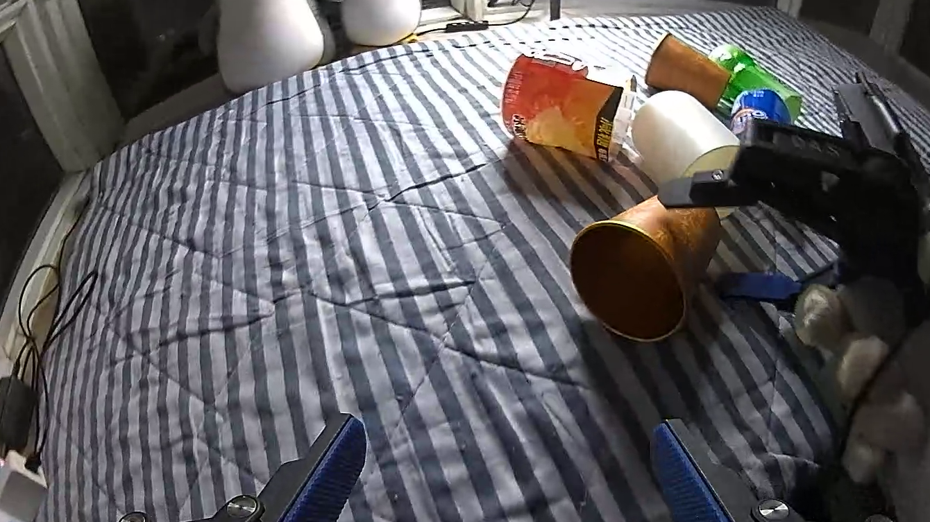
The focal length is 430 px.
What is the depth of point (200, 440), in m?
0.21
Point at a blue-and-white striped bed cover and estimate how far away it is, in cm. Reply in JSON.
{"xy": [346, 237], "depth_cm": 30.3}
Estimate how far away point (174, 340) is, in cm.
24.7
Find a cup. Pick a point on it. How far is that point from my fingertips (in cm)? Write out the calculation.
Where the fingertips would meet: at (508, 412), depth ≈ 13.1 cm
Cup: at (639, 265), depth ≈ 26.2 cm
Forward = object depth - fingertip depth = 26.2 - 13.1 = 13.1 cm
Right of the fingertips ≈ 8.3 cm
Down from the fingertips ≈ -5.8 cm
Total distance = √(forward² + right² + down²) = √(13.1² + 8.3² + (-5.8)²) = 16.6 cm
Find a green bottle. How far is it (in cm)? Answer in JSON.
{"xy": [747, 77], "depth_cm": 38.7}
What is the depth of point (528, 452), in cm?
21.2
